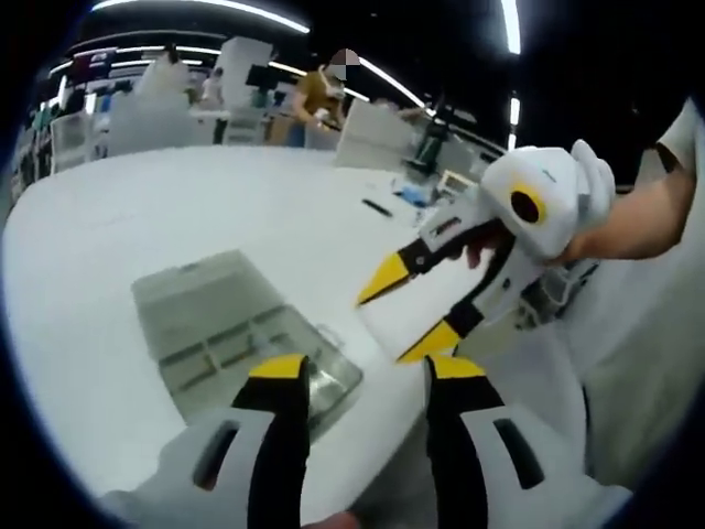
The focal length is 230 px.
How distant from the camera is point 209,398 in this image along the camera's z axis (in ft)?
0.523

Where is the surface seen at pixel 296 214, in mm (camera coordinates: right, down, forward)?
(-156, -102, 538)

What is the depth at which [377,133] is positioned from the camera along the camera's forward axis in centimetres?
124.8

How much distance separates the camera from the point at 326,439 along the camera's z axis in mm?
176

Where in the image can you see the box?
(237, 325)

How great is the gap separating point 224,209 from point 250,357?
36.0cm

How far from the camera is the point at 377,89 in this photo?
3.772 meters

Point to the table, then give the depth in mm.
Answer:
(165,209), 360 mm

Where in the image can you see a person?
(320,94)

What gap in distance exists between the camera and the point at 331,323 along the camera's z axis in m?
0.309

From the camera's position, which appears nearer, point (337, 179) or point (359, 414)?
point (359, 414)

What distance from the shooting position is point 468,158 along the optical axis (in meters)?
4.378

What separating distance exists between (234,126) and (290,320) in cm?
290.6

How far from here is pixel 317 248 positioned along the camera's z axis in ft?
1.470

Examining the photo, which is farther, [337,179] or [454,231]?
[337,179]

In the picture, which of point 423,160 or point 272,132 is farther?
point 272,132

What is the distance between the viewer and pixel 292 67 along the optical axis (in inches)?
117.94

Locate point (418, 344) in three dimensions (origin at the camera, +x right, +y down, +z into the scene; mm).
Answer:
(40, 63, 158)

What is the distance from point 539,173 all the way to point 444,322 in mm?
116

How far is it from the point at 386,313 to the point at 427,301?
0.111m
